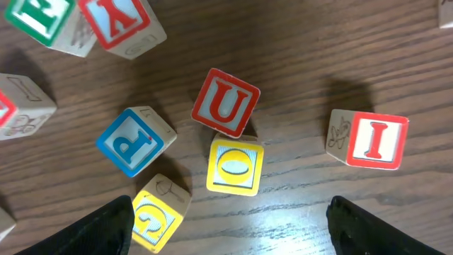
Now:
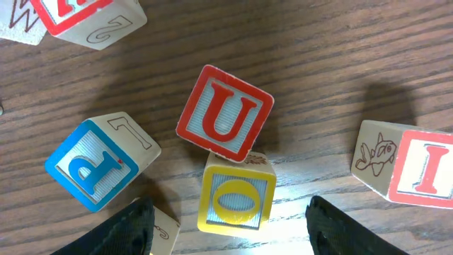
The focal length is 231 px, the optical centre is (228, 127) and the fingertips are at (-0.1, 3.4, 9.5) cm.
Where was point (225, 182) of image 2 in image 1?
[227, 152]
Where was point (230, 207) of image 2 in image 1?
[230, 172]
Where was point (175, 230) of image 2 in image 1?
[188, 199]
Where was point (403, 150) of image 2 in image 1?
[355, 126]
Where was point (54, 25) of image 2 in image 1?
[107, 43]
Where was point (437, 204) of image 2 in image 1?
[382, 166]
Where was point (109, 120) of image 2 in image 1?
[141, 110]
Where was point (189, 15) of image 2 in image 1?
[197, 33]
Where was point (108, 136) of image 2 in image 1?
[142, 120]
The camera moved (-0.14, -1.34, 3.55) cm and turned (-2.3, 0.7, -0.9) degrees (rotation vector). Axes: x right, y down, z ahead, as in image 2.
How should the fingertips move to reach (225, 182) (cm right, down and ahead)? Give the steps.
In image 1: (227, 152)
Lens distortion: small
Without the rotation = (227, 152) rotated by (2.3, -0.7, 0.9) degrees = (224, 143)
Parallax in y = 143 − 182 = -39 px
Pixels from centre = 143 − 127 = 16 px
Depth = (focal length × move down − pixels from centre × move ahead) / parallax = (231 × (-1.34) − 16 × 3.55) / (-39) = (-309.54 − 56.8) / (-39) = -366.34 / (-39) = 9.4 cm
Right of the camera = (x − centre x) × depth / focal length = (225 − 228) × 9.4 / 231 = -0.1 cm
Down from the camera = (y − centre y) × depth / focal length = (182 − 127) × 9.4 / 231 = 2.2 cm
From the fingertips = (right, down, depth) − fingertips = (-0.1, 2.2, 9.4) − (-0.1, 3.4, 9.5) = (0.0, -1.2, -0.1) cm
Between the fingers? maybe
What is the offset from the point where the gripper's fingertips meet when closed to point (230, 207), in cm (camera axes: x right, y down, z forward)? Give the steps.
In image 1: (230, 172)
Lens distortion: small
Without the rotation = (230, 172) rotated by (2.3, -0.7, 0.9) degrees = (227, 162)
Parallax in y = 162 − 207 = -45 px
Pixels from centre = 162 − 127 = 35 px
Depth = (focal length × move down − pixels from centre × move ahead) / parallax = (231 × (-1.34) − 35 × 3.55) / (-45) = (-309.54 − 124.25) / (-45) = -433.79 / (-45) = 9.6 cm
Right of the camera = (x − centre x) × depth / focal length = (230 − 228) × 9.6 / 231 = 0.1 cm
Down from the camera = (y − centre y) × depth / focal length = (207 − 127) × 9.6 / 231 = 3.3 cm
From the fingertips = (right, down, depth) − fingertips = (0.1, 3.3, 9.6) − (-0.1, 3.4, 9.5) = (0.2, -0.1, 0.1) cm
Between the fingers? yes
